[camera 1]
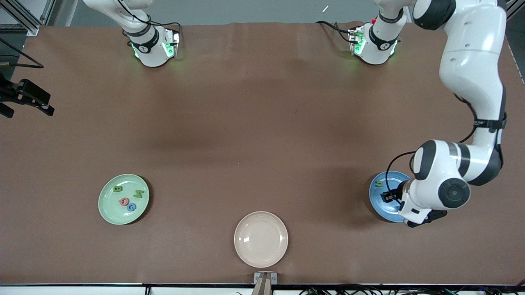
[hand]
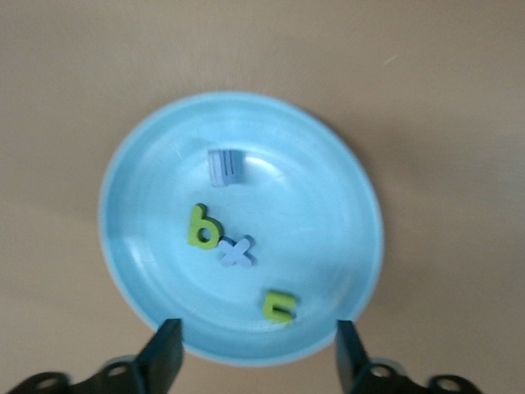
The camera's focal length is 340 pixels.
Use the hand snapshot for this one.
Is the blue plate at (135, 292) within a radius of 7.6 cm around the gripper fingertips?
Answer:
no
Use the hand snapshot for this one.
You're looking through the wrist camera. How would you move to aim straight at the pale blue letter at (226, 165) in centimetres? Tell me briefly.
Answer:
Adjust 2.7 cm left and 9.0 cm up.
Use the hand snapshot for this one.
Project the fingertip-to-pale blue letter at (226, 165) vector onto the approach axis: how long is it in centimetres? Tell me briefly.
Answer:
7.9 cm forward.
